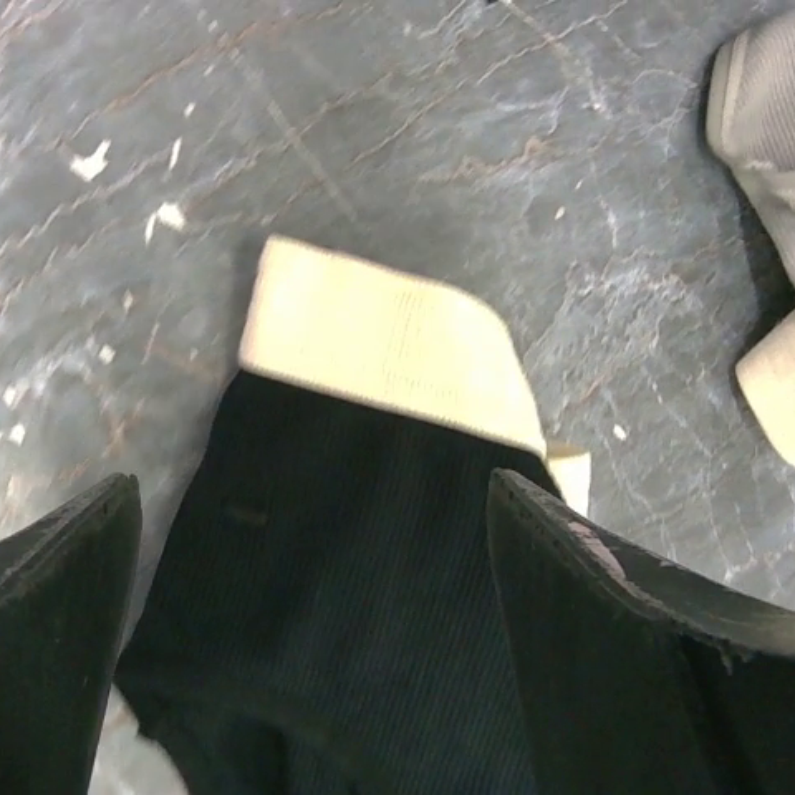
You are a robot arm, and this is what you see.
If the camera-carrying gripper advances 23 millimeters, do the fingertips travel past the point even with the beige garment at (370, 335)?

no

In the picture, do the jaws of the gripper sit to the left or to the right of the beige garment at (370, 335)?

left

